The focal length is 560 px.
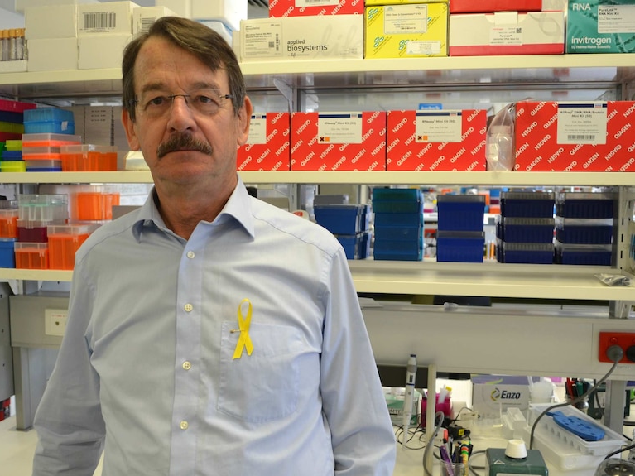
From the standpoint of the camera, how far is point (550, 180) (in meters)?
1.47

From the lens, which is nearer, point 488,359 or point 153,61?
point 153,61

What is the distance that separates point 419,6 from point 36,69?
1.18 metres

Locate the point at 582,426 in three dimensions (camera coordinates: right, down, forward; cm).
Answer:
(79, 56, 167)

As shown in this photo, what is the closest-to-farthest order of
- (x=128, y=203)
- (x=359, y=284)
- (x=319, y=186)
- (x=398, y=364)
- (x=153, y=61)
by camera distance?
1. (x=153, y=61)
2. (x=359, y=284)
3. (x=398, y=364)
4. (x=319, y=186)
5. (x=128, y=203)

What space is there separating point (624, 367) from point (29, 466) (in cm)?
187

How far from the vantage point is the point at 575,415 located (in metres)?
1.78

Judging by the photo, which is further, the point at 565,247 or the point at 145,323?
the point at 565,247

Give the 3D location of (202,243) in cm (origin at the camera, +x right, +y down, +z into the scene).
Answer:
(-21, 1, 101)

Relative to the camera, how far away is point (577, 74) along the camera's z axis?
5.46ft

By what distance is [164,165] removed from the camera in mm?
974

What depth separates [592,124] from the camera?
1483 millimetres

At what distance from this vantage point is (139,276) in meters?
1.03

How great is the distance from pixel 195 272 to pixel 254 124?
0.74m

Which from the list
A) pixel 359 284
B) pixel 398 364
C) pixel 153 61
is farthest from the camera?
pixel 398 364

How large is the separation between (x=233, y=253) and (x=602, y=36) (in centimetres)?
113

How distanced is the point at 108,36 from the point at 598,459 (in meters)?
1.89

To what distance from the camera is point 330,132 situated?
1.58 metres

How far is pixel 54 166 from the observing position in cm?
176

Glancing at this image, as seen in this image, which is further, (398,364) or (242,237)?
(398,364)

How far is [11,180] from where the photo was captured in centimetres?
175

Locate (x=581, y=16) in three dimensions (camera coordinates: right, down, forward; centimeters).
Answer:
(69, -58, 145)

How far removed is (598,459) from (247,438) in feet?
3.75
